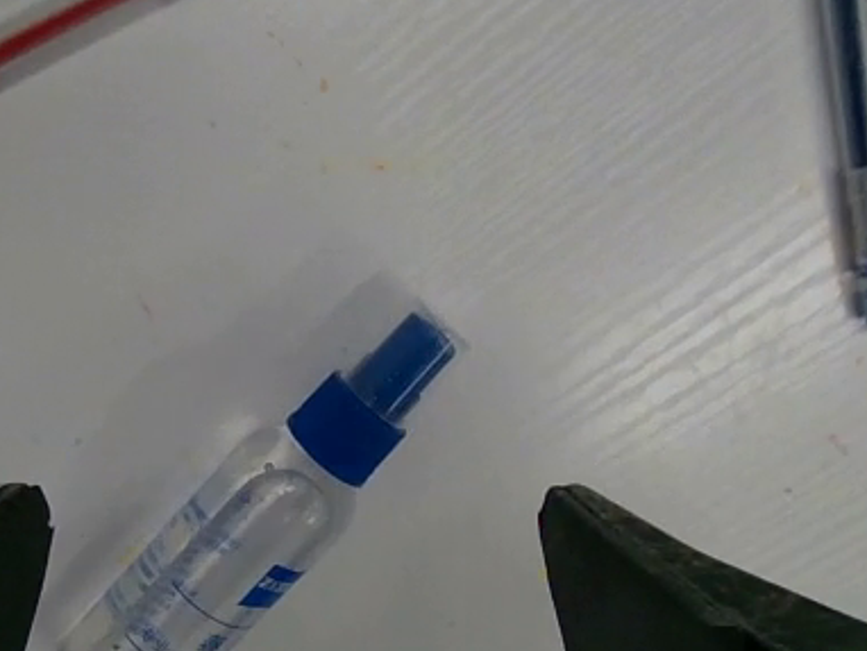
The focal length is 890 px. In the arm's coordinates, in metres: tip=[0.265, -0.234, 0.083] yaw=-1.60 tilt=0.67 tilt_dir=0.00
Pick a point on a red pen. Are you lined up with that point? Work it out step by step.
Red pen: pixel (26, 41)
Going straight down, the gripper lands at: (304, 433)
Gap right in the image ≈ -0.059 m
Gap up in the image ≈ 0.084 m
Image right, in the arm's axes = (cos(yaw), sin(yaw)) = (cos(-1.60), sin(-1.60)) = (-0.029, -1.000)
Image up, in the arm's axes = (-sin(yaw), cos(yaw)) = (1.000, -0.029)
Move = gap right × image right + gap up × image up = -0.059 × (-0.029, -1.000) + 0.084 × (1.000, -0.029) = (0.086, 0.057) m
New position = tip + move = (0.265, -0.234) + (0.086, 0.057) = (0.351, -0.177) m
Length of the move = √(0.086² + 0.057²) = 0.103 m
Lined up (within 0.02 m)? 0.103 ≥ 0.02, so no
